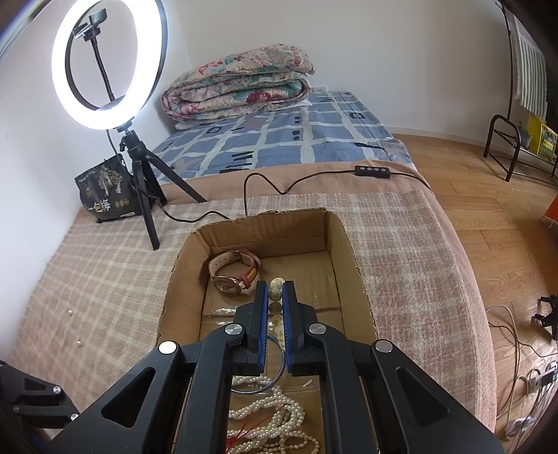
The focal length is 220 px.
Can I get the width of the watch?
58 mm
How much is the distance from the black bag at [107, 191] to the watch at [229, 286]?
405 mm
